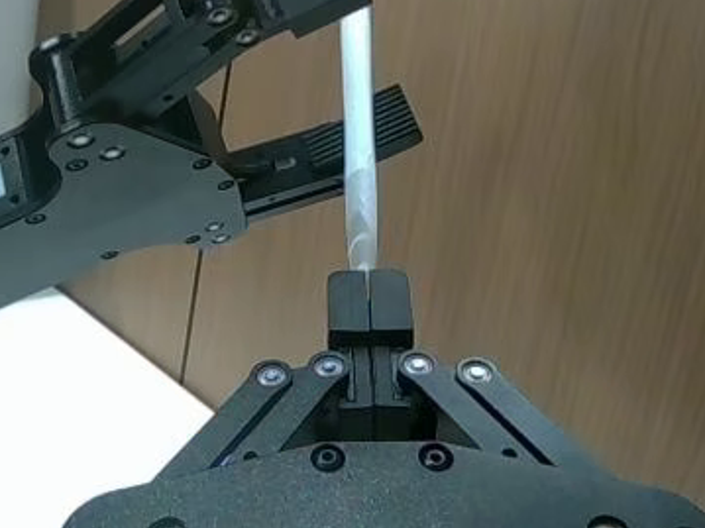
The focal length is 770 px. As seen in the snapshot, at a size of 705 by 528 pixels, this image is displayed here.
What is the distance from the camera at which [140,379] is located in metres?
0.688

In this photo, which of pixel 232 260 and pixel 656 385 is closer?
pixel 656 385

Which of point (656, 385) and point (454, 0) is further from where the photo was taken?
point (454, 0)

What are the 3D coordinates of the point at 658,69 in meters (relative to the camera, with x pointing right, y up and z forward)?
(0.153, 0.098, 0.384)

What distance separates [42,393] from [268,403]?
549 mm

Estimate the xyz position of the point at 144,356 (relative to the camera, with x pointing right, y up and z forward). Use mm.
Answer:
(-199, -87, 740)

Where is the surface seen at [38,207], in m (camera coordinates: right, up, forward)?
(-0.082, 0.015, 0.197)

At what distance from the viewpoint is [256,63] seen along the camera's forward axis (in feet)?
1.900

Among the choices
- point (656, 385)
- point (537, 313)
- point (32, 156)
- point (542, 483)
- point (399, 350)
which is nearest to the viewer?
point (542, 483)

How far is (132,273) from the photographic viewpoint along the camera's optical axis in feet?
2.439

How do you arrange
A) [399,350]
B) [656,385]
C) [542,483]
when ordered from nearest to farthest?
[542,483] → [399,350] → [656,385]

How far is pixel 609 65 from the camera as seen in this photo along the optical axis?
0.399 metres

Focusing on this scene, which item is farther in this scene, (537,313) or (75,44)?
(537,313)

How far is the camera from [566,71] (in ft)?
1.359

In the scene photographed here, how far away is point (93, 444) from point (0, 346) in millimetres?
183

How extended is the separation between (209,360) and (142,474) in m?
0.132

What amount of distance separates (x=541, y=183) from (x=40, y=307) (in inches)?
22.45

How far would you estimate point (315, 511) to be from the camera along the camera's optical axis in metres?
0.117

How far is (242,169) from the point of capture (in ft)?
0.786

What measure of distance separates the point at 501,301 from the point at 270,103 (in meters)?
0.236

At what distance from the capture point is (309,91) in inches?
21.39

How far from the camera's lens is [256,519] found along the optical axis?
0.379ft

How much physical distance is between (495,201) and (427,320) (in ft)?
0.306
